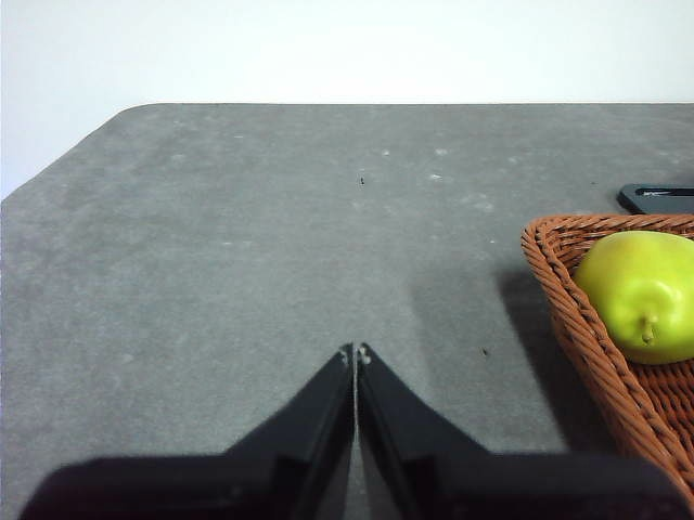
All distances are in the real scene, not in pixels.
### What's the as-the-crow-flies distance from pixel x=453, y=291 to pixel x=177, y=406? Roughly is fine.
~20 centimeters.

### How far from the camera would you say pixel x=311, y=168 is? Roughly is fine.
~54 centimeters.

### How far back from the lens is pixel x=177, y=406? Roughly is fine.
~27 centimeters.

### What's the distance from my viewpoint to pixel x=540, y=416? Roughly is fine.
~26 centimeters.

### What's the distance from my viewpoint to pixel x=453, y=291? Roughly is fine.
~36 centimeters.

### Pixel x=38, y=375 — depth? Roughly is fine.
~29 centimeters.

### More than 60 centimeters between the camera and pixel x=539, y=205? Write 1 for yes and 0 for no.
0

